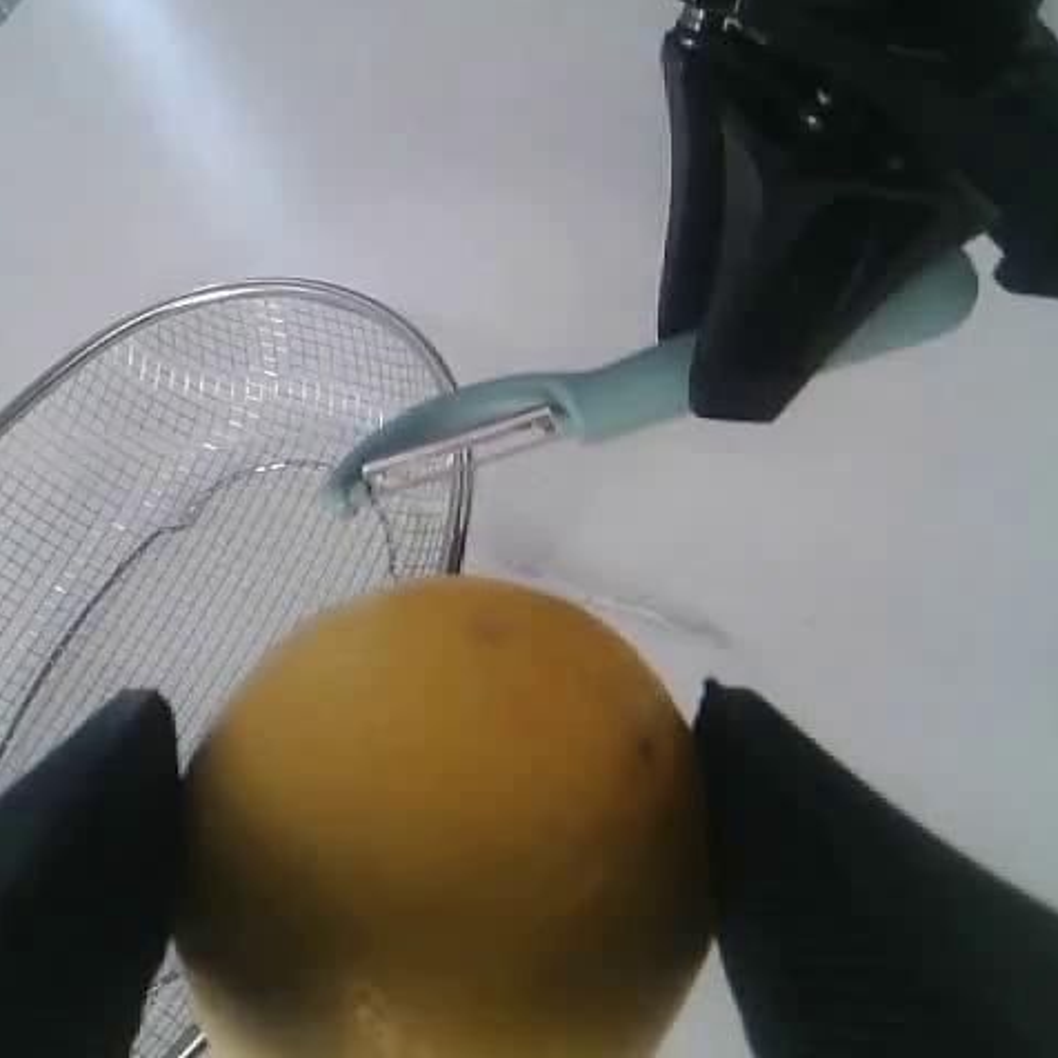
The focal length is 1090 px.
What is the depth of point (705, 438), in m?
0.396
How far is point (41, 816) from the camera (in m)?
0.088
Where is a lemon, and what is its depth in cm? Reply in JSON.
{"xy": [445, 825], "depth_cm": 9.6}
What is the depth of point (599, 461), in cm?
40.5
